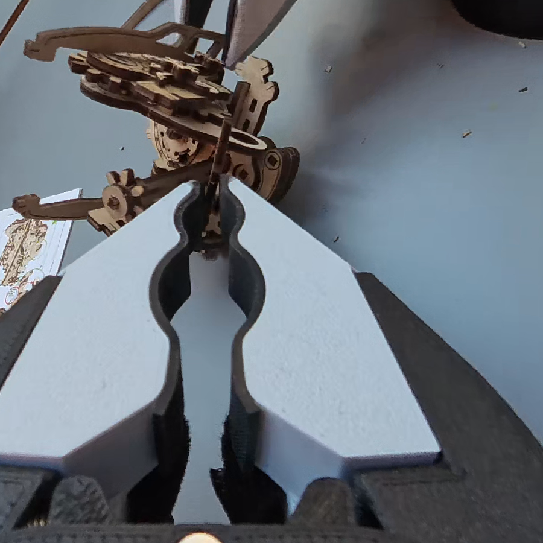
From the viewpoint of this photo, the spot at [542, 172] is 14.9 cm away.
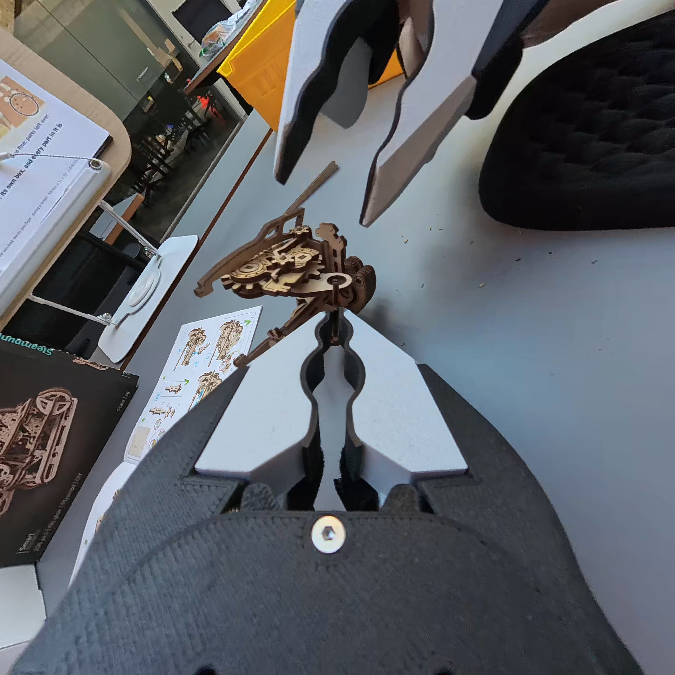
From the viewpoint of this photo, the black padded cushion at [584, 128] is 14.4 cm away.
